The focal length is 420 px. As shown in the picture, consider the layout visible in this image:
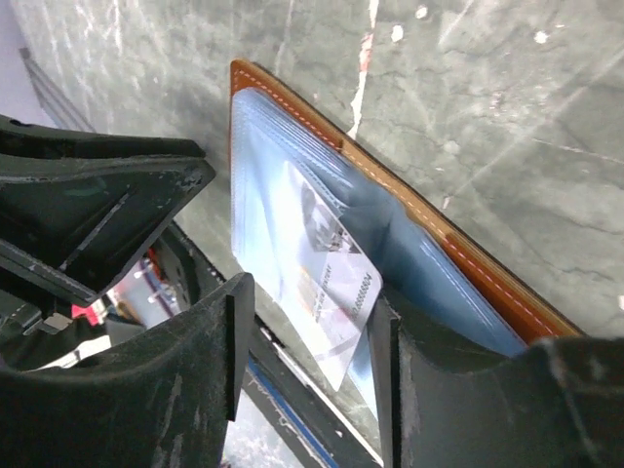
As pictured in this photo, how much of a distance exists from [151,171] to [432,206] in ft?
0.435

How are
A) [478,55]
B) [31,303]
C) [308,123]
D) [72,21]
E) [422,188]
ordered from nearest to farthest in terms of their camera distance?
[478,55] → [422,188] → [308,123] → [31,303] → [72,21]

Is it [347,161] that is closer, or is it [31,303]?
[347,161]

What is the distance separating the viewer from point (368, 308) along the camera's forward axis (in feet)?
0.441

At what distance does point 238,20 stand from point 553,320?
142 mm

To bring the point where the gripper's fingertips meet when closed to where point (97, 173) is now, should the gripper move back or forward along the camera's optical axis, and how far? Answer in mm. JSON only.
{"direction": "forward", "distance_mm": 32}

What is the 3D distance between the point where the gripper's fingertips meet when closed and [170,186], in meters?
0.095

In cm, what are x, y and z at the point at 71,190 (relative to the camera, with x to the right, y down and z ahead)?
(-10.2, -1.8, 18.2)

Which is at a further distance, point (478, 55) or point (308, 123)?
point (308, 123)

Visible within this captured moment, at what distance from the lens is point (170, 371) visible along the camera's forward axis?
75mm

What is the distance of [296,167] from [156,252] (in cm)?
27.0

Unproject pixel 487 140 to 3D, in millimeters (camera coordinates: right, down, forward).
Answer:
(41, -22, 98)

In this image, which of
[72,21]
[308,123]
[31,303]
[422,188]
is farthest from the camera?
[72,21]

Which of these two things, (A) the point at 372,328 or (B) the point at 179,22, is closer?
(A) the point at 372,328

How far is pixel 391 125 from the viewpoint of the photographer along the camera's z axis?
11.9 centimetres

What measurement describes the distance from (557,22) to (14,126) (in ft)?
0.688

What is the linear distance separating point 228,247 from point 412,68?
0.591ft

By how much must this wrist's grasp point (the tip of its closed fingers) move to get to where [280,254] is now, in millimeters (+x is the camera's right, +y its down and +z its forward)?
(-12, -9, 25)

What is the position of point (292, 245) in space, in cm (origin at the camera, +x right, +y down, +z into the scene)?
(-0.8, 0.4, 16.3)

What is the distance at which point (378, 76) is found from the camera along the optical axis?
115 millimetres

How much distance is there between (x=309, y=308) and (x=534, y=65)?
4.48 inches

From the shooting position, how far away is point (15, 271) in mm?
172

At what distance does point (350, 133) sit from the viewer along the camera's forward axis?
0.133 m

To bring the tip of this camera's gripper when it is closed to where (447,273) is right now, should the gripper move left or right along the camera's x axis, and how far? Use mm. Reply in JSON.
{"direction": "right", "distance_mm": 39}

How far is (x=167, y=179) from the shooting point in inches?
7.92

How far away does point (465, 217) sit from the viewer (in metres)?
0.113

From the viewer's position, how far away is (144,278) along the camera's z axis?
476 mm
